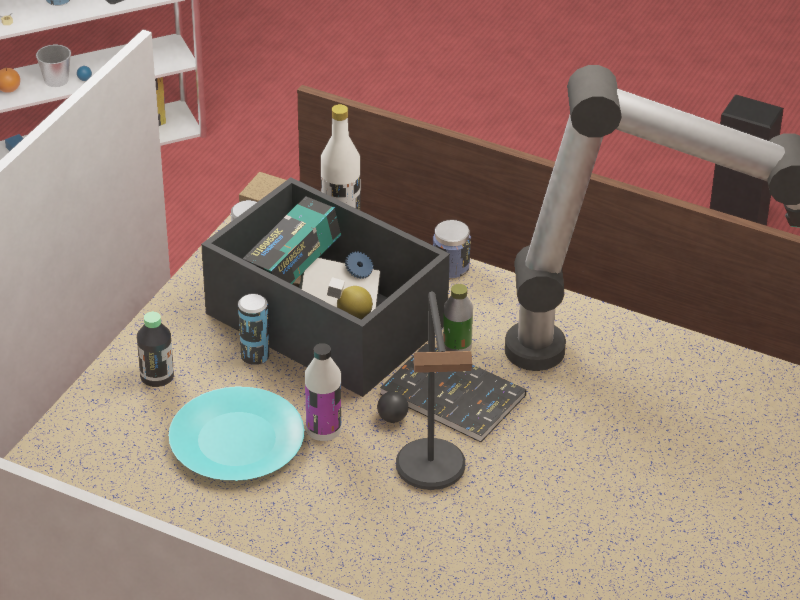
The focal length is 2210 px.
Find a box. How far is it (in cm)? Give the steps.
Pixel: (296, 240)
Edges: (278, 223), (314, 259)
Size in the image = sqrt((314 - 278)^2 + (259 - 223)^2) = 51 px
Actual size ≈ 9.5 cm
Distance = focal length * actual size / size in the image = 2210 * 9.5 / 51 = 411.7 cm
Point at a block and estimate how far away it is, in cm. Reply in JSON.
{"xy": [335, 288], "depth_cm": 404.0}
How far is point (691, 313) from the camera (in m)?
4.43
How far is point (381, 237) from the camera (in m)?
4.15
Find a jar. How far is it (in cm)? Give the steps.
Pixel: (454, 245)
Edges: (452, 220), (452, 277)
Size in the image = 277 - 220 = 57 px
Actual size ≈ 11.0 cm
Distance = focal length * actual size / size in the image = 2210 * 11.0 / 57 = 426.5 cm
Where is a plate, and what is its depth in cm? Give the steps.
Pixel: (236, 433)
Edges: (169, 433), (303, 433)
Size in the image = 303 - 169 = 134 px
Actual size ≈ 23.8 cm
Distance = focal length * actual size / size in the image = 2210 * 23.8 / 134 = 392.5 cm
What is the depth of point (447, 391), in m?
4.01
